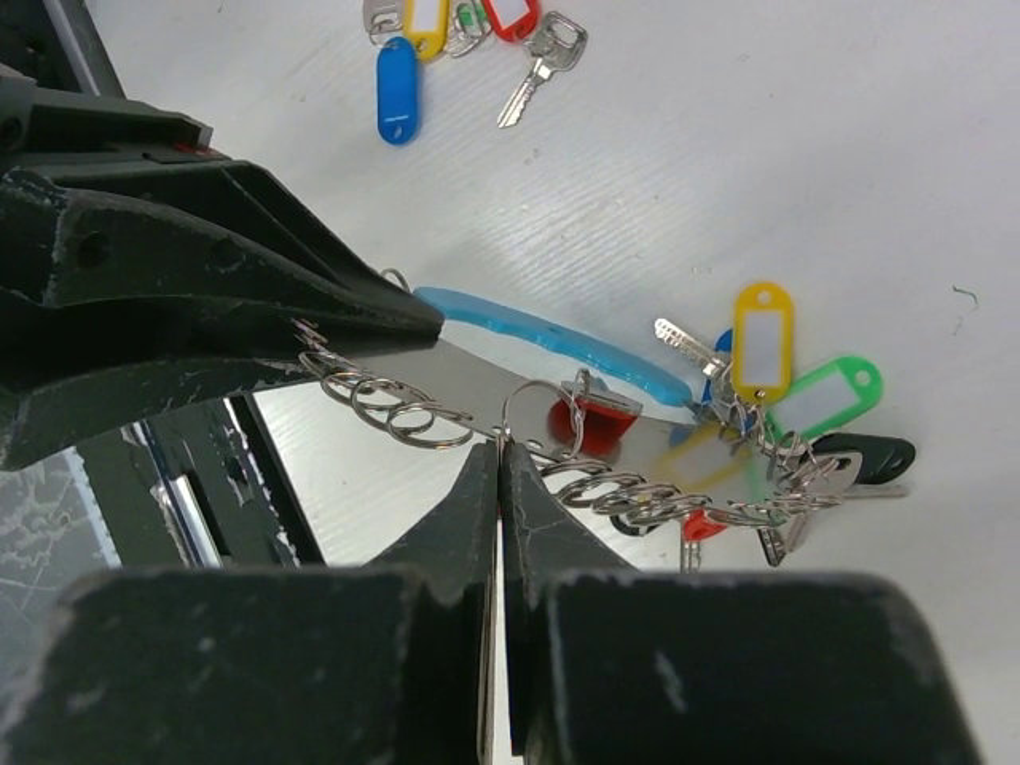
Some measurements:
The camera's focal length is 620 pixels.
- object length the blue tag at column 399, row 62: 48 mm.
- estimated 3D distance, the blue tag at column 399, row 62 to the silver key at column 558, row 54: 75 mm.
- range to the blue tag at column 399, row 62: 288 mm.
